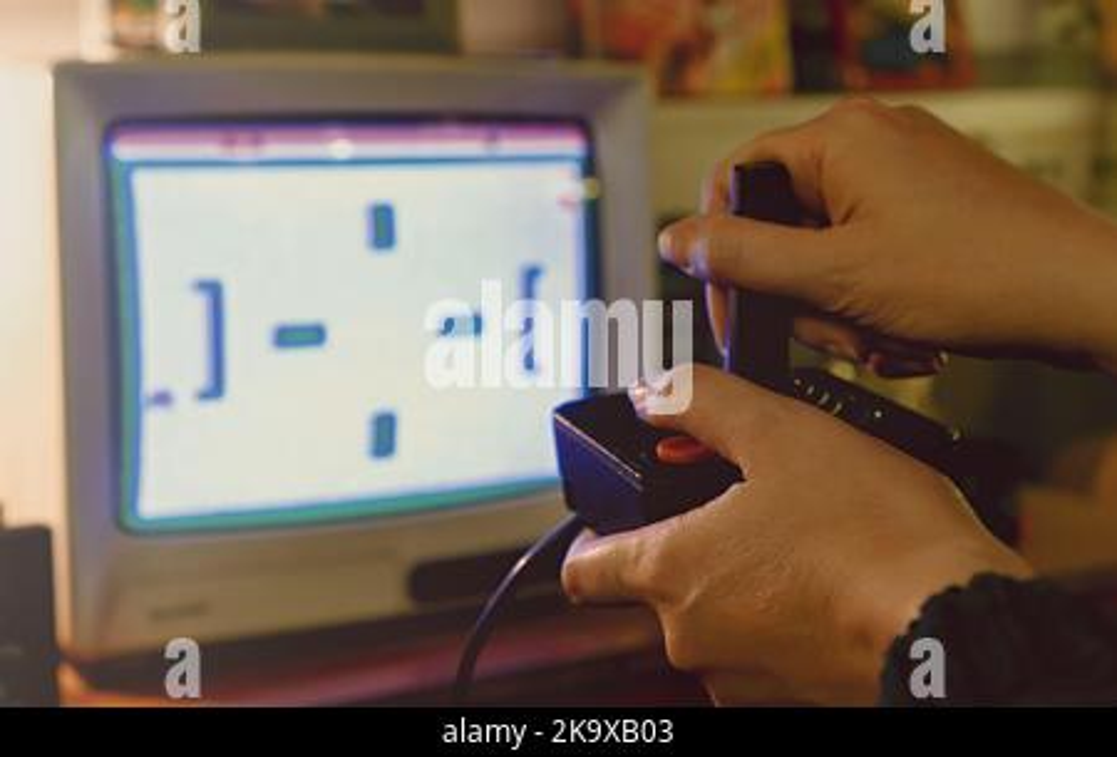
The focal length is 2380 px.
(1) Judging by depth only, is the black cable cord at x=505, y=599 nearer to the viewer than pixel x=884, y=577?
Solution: No.
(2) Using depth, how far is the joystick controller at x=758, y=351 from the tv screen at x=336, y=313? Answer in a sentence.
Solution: Measured in 3D, the distance from the joystick controller at x=758, y=351 to the tv screen at x=336, y=313 is 0.337 m.
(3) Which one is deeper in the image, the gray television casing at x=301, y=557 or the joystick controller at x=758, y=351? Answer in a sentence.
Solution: As for the joystick controller at x=758, y=351 and the gray television casing at x=301, y=557, the farther away is the gray television casing.
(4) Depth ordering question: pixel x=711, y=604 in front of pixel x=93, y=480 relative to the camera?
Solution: Yes.
